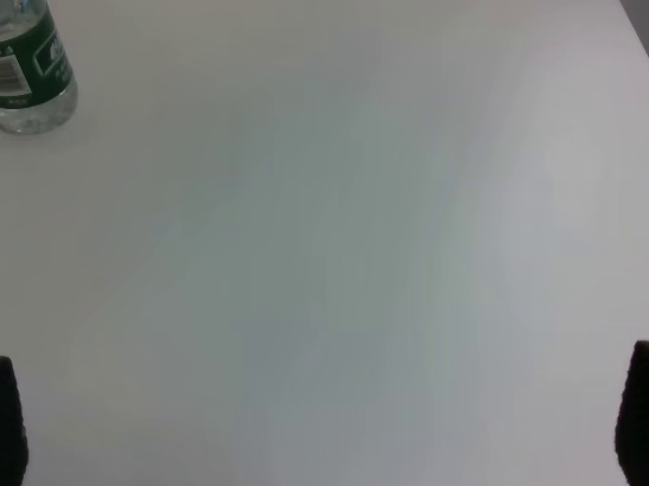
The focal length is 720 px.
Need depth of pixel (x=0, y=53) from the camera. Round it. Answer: about 42 centimeters
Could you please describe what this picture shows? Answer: The picture shows a plain, pale surface that is mostly empty, with part of a clear bottle bearing a green label at the upper left and dark gripper tips at the lower left and right edges.
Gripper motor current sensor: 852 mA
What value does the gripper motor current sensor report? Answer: The gripper motor current sensor reports 852 mA.
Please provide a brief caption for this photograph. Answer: Bottle on a pale, mostly empty surface
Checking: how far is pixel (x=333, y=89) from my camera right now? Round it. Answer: about 50 centimeters
